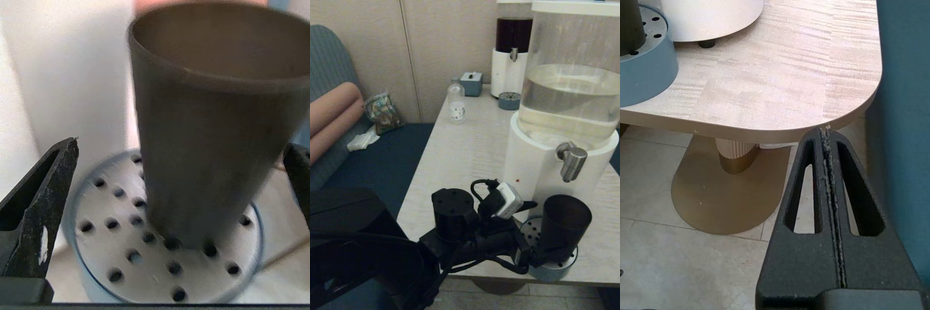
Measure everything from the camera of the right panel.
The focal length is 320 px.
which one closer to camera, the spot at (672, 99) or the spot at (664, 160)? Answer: The spot at (672, 99).
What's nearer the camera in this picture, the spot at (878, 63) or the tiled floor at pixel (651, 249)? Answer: The spot at (878, 63).
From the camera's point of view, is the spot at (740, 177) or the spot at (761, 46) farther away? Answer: The spot at (740, 177).
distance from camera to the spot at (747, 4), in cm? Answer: 38.6 cm.
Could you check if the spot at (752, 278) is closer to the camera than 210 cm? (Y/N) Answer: Y.
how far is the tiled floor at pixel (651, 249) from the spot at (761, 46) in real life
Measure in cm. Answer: 80.0 cm.
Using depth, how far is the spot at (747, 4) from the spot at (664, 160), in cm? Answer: 91.5 cm.
